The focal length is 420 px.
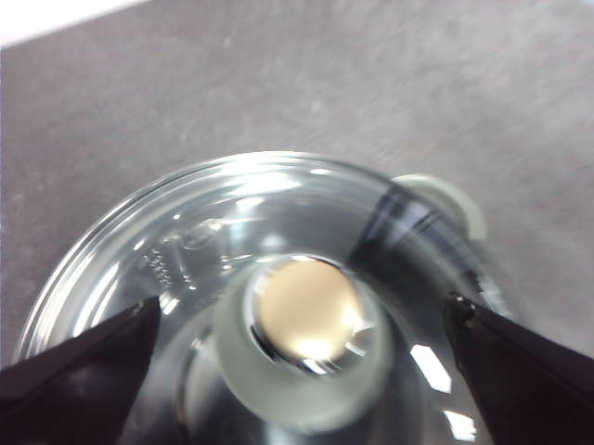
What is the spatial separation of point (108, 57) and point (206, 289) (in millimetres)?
392

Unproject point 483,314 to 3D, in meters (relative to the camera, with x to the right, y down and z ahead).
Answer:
(0.048, 0.025, 0.114)

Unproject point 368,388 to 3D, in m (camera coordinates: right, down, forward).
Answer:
(0.026, 0.067, 0.170)

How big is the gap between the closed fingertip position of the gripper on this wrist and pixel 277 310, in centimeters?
2.8

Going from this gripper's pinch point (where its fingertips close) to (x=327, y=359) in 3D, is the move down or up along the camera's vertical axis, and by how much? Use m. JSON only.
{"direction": "down", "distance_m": 0.023}

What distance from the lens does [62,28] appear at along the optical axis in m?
0.533

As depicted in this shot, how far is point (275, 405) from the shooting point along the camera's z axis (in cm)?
16.2

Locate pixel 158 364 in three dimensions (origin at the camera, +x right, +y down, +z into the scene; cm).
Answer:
(-8.1, 7.9, 23.7)

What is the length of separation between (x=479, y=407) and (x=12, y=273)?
1.241ft

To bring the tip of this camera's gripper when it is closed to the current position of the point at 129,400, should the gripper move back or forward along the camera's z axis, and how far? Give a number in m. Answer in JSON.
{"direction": "back", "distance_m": 0.021}

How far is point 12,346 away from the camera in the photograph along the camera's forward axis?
32.5 centimetres

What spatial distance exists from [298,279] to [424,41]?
1.733ft

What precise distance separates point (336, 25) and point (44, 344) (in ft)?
1.772

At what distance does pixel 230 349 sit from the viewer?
0.170 m

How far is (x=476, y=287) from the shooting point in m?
0.244

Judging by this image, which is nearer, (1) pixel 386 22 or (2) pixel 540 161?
(2) pixel 540 161

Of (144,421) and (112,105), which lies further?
(112,105)

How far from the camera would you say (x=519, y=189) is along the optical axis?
0.456m

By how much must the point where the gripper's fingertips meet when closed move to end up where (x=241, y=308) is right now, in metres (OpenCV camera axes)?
(-0.025, 0.008, 0.039)

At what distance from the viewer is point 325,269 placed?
17.0cm

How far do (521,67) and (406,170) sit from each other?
26.6 centimetres

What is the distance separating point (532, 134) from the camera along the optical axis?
19.80 inches

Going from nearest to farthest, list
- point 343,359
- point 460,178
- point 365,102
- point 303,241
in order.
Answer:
point 343,359 → point 303,241 → point 460,178 → point 365,102

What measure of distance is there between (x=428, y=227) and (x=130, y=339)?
19.4 cm

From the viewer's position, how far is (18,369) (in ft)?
0.285

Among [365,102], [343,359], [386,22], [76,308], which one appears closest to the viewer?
[343,359]

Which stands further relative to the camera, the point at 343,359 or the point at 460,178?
the point at 460,178
